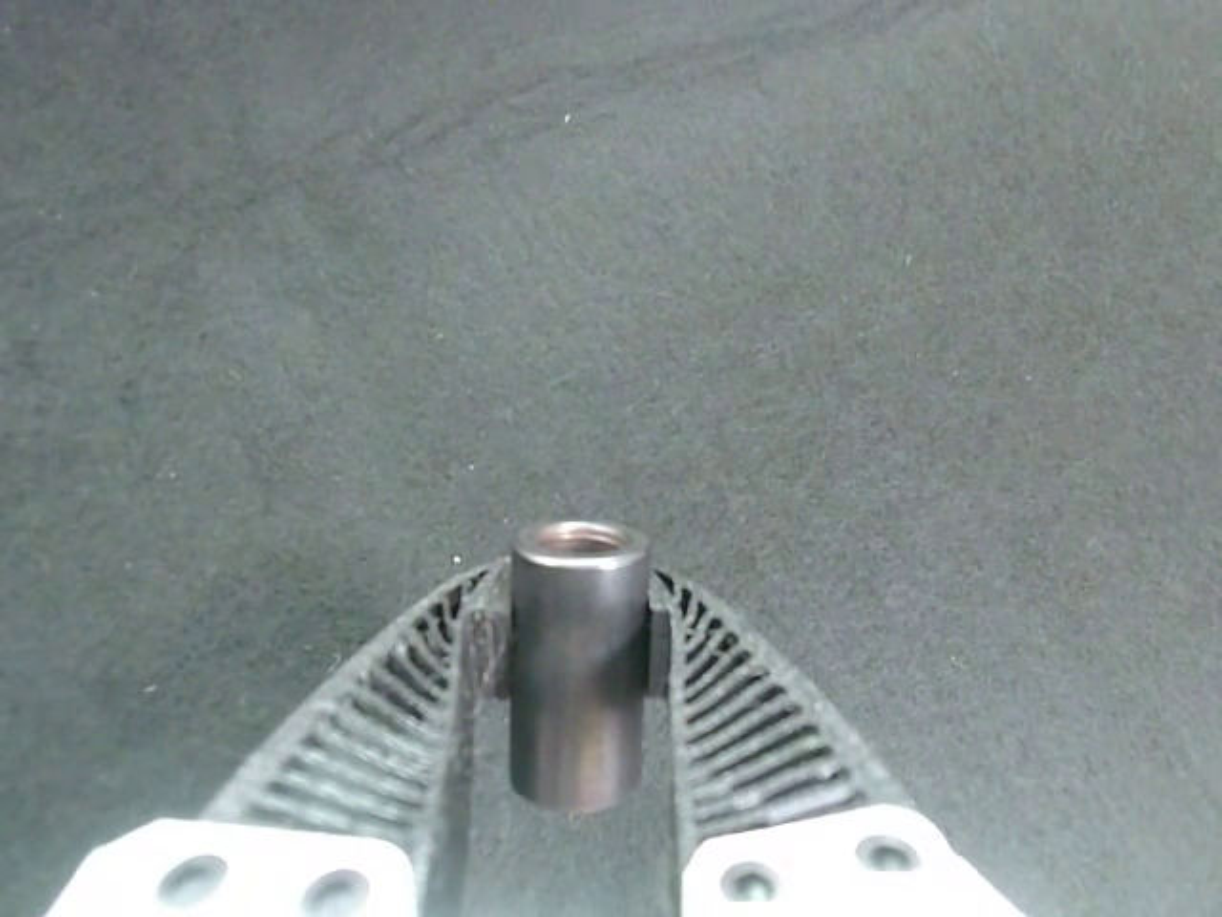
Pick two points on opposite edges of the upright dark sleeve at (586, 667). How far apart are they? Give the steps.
True span ≈ 1.9 cm
Opposite edges: (510, 667), (646, 667)
Span in the image = 646 − 510 = 136 px
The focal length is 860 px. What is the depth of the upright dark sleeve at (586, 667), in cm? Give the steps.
Depth = focal length × true span ÷ span in the image = 860 × 1.9 ÷ 136 = 12.0 cm
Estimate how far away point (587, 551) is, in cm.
11.9
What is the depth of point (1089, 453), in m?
0.214
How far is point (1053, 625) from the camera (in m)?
0.193
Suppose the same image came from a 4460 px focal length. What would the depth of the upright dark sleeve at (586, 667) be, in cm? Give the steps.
Depth = focal length × true span ÷ span in the image = 4460 × 1.9 ÷ 136 = 62.3 cm
